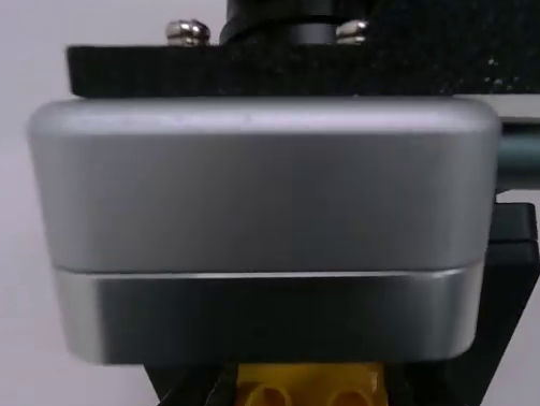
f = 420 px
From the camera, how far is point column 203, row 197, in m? 0.040
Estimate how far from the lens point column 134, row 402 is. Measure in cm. 15.2
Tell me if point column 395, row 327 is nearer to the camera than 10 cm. yes
